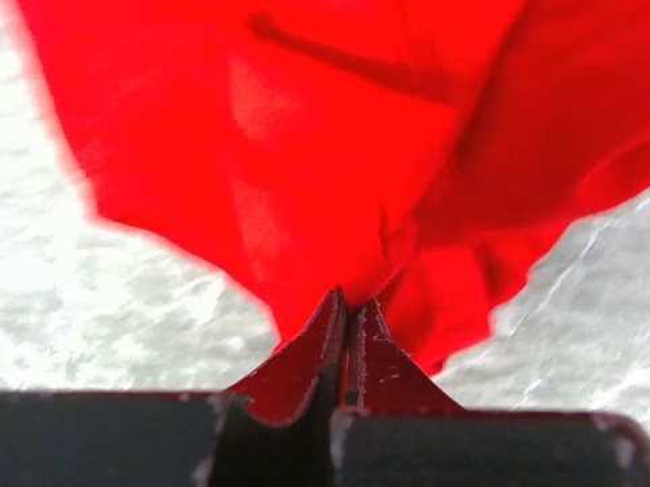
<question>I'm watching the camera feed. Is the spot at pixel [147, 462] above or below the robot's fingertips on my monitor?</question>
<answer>below</answer>
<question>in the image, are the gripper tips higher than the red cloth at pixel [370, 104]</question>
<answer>no</answer>
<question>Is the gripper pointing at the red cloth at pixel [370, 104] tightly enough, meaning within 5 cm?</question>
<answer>yes</answer>
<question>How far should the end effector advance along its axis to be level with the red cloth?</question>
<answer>roughly 4.9 cm</answer>
